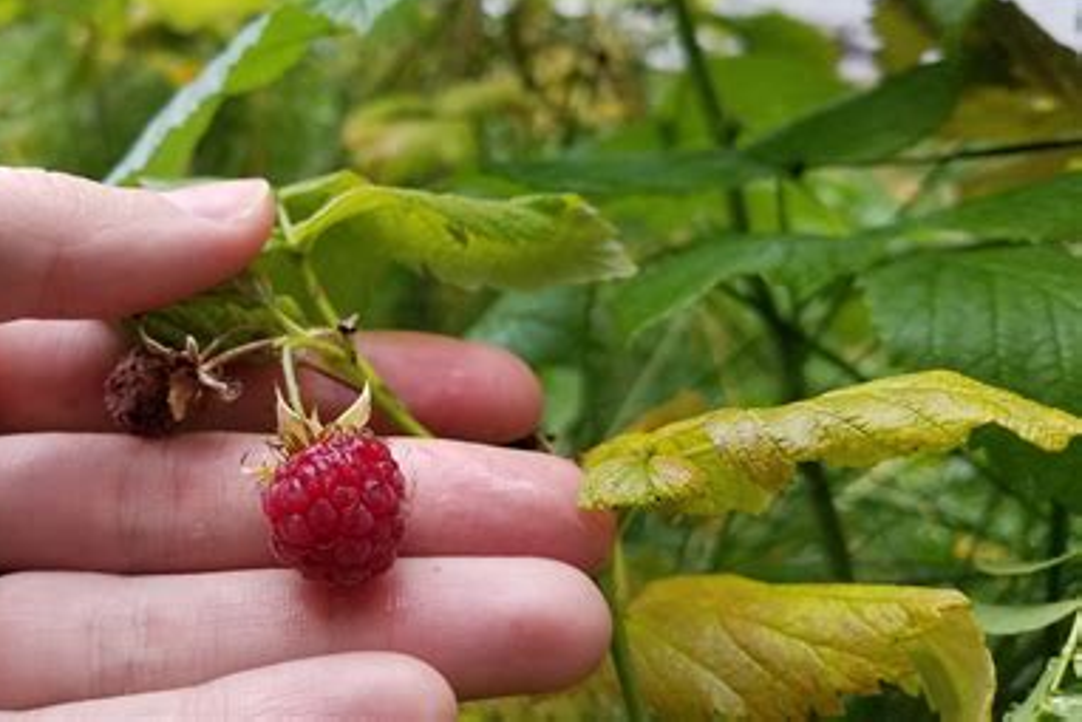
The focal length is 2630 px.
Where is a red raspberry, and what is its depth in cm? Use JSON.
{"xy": [338, 508], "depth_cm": 28.7}
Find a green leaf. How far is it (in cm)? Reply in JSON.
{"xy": [477, 236], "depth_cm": 32.3}
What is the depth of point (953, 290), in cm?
31.5
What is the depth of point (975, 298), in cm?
31.2
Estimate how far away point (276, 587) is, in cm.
30.9
